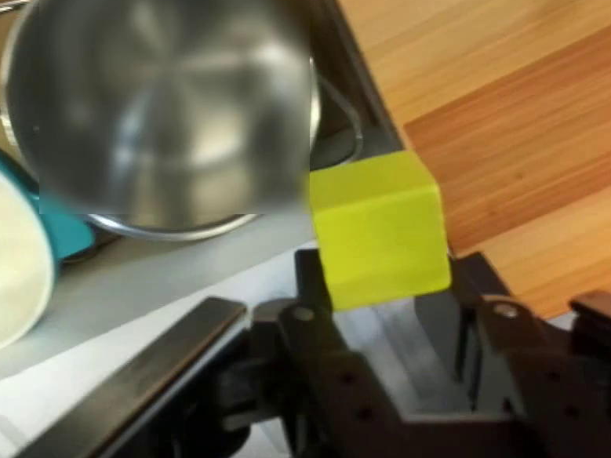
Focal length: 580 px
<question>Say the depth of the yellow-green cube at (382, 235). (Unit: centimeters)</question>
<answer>about 13.6 centimeters</answer>
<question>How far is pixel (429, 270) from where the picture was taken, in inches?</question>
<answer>about 5.5 inches</answer>
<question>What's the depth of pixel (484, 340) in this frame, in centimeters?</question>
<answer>about 12.2 centimeters</answer>
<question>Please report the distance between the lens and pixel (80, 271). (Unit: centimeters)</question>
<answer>about 30.9 centimeters</answer>
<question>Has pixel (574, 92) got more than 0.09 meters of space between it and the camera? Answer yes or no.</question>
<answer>yes</answer>
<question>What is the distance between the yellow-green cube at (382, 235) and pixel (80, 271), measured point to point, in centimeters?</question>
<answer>about 22.4 centimeters</answer>
